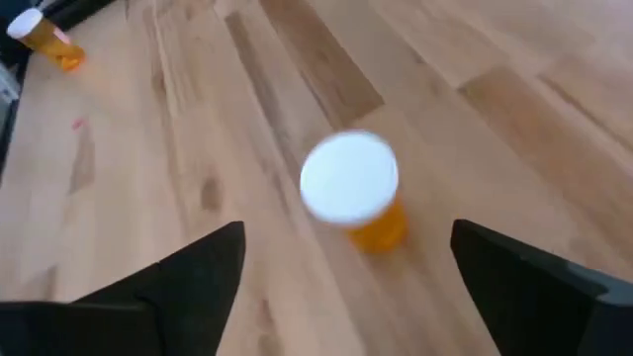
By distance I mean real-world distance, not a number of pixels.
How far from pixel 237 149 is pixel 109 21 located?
0.375 metres

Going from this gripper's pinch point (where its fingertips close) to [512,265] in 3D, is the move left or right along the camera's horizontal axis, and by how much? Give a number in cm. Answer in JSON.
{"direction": "right", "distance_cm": 3.5}

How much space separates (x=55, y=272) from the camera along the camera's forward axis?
269 millimetres

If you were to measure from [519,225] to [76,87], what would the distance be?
1.638 feet

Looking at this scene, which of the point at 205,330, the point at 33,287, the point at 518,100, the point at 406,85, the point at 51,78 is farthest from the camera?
the point at 51,78

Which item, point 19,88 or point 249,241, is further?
point 19,88

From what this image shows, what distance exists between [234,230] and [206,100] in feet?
0.809

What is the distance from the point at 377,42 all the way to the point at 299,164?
12.5 centimetres

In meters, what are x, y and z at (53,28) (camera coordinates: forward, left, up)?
(0.403, 0.340, 0.189)

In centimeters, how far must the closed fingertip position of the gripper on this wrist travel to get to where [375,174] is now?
4.1

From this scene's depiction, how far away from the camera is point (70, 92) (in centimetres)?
40.4

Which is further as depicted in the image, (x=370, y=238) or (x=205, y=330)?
(x=370, y=238)

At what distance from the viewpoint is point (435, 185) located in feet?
0.646

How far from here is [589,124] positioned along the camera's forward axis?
18.3cm

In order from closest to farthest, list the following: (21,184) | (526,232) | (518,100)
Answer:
(526,232), (518,100), (21,184)

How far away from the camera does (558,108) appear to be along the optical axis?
0.193m

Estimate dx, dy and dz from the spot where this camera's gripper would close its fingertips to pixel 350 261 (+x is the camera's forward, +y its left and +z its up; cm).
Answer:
(8.4, -0.6, -3.2)

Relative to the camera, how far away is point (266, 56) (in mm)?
307

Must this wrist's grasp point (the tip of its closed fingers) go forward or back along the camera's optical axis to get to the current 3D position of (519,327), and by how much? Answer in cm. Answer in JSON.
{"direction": "back", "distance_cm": 3.4}

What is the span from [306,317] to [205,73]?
0.850 ft

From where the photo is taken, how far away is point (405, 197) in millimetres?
200

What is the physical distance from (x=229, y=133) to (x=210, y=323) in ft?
0.707

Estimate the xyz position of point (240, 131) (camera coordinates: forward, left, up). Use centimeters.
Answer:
(27.3, 7.0, 4.0)

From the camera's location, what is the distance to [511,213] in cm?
17.6

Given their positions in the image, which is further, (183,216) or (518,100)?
(183,216)

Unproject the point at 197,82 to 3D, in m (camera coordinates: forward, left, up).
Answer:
(0.324, 0.127, 0.097)

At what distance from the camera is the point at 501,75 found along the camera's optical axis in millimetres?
215
